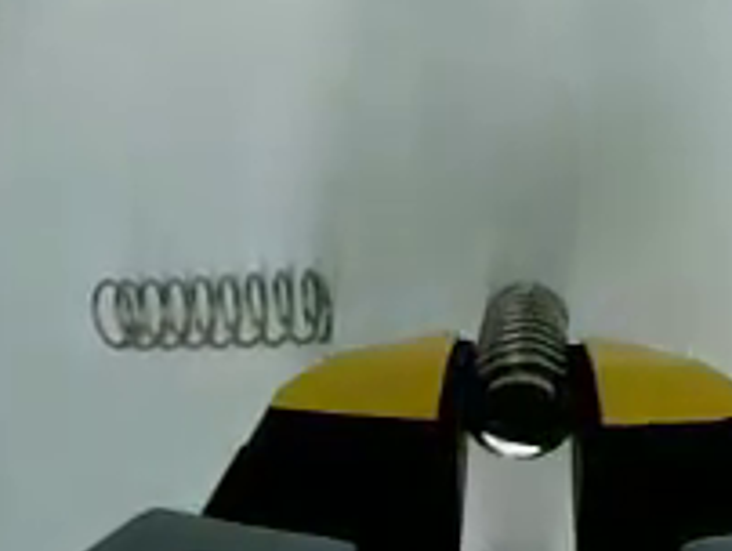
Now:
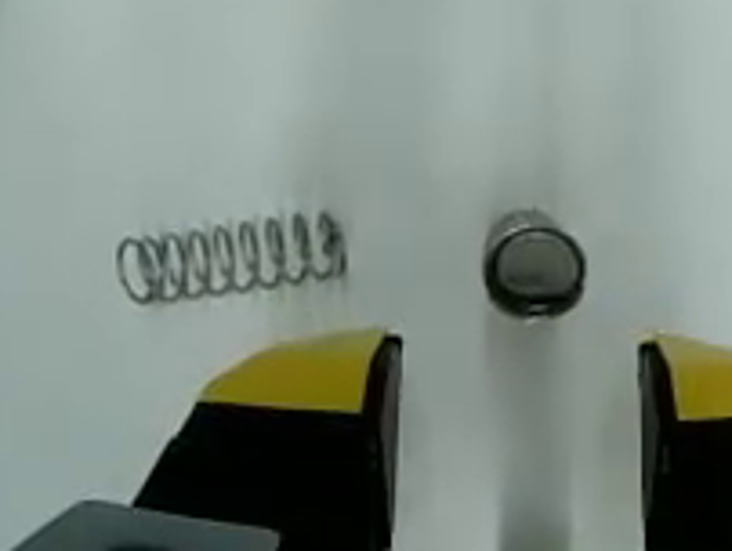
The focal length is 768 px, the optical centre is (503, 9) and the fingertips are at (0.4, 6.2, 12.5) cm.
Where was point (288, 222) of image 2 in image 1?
[271, 279]
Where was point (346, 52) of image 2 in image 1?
[351, 87]
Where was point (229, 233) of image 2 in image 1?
[210, 284]
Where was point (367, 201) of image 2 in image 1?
[364, 254]
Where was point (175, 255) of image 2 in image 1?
[154, 302]
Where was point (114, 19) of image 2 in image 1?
[103, 39]
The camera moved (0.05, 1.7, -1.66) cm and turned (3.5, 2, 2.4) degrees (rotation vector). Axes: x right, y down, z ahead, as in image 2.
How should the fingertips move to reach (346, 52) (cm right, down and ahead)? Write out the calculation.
Match in image 1: (351, 87)
Lens distortion: small
Without the rotation = (351, 87) rotated by (-3.5, -2, -2.4) degrees = (326, 143)
Parallax in y = 143 - 52 = 91 px
Pixels from centre = 143 - 9 = 134 px
Depth = (focal length * move down - pixels from centre * move ahead) / parallax = (768 * 1.7 - 134 * (-1.66)) / 91 = (1305.6 - (-222.44)) / 91 = 1528.04 / 91 = 16.8 cm
Right of the camera = (x - centre x) * depth / focal length = (346 - 503) * 16.8 / 768 = -3.4 cm
Down from the camera = (y - centre y) * depth / focal length = (52 - 9) * 16.8 / 768 = 0.9 cm
Offset = (right, down, depth) - fingertips = (-3.4, 0.9, 16.8) - (0.4, 6.2, 12.5) = (-3.8, -5.3, 4.3) cm
If I closed now, would that point be between the fingertips? no
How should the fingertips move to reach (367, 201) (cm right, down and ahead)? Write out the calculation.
Match in image 1: (364, 254)
Lens distortion: small
Without the rotation = (364, 254) rotated by (-3.5, -2, -2.4) degrees = (344, 315)
Parallax in y = 315 - 201 = 114 px
Pixels from centre = 315 - 9 = 306 px
Depth = (focal length * move down - pixels from centre * move ahead) / parallax = (768 * 1.7 - 306 * (-1.66)) / 114 = (1305.6 - (-507.96)) / 114 = 1813.56 / 114 = 15.9 cm
Right of the camera = (x - centre x) * depth / focal length = (367 - 503) * 15.9 / 768 = -2.8 cm
Down from the camera = (y - centre y) * depth / focal length = (201 - 9) * 15.9 / 768 = 4.0 cm
Offset = (right, down, depth) - fingertips = (-2.8, 4.0, 15.9) - (0.4, 6.2, 12.5) = (-3.2, -2.2, 3.4) cm
If I closed now, would that point be between the fingertips? no
